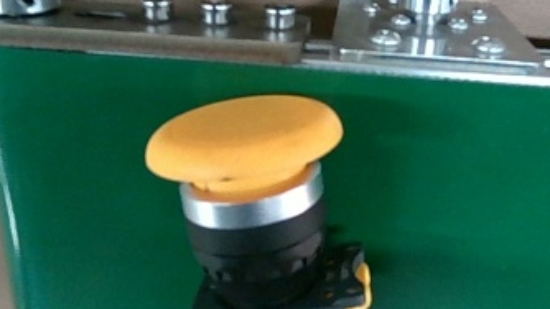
- How much does the yellow-capped button at pixel (242,150) measure along its longest side? [cm] Just the number.
= 3.9
- Depth to the yellow-capped button at pixel (242,150), please. [cm] Just the number.
= 12.7
